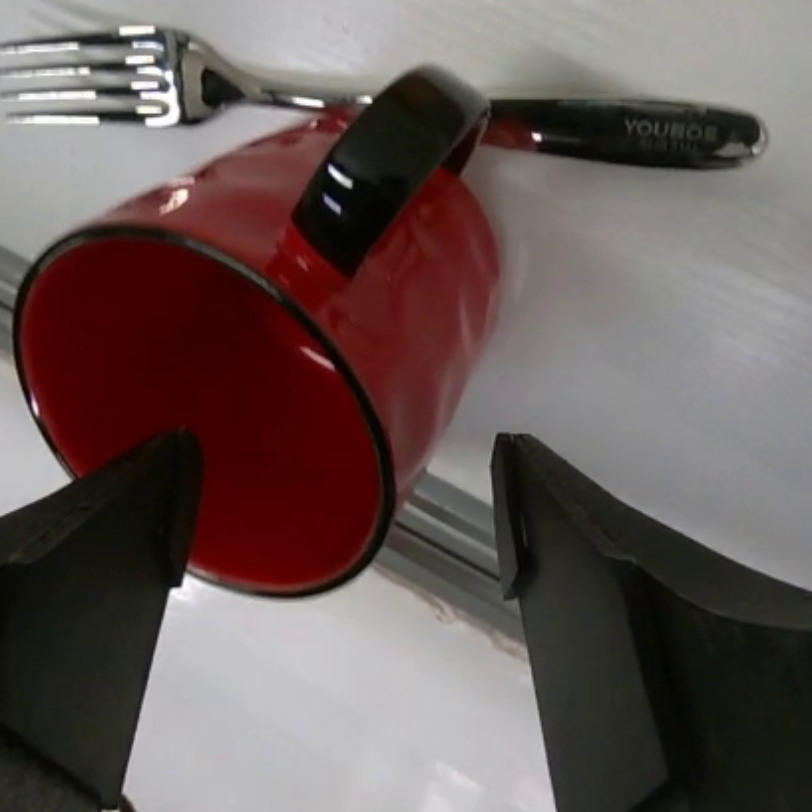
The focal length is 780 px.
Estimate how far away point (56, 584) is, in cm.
9.0
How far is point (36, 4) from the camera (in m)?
0.221
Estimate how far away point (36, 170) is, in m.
0.255
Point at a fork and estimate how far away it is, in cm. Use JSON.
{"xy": [150, 76], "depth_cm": 21.6}
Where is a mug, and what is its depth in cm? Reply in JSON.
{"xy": [287, 305], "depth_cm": 12.7}
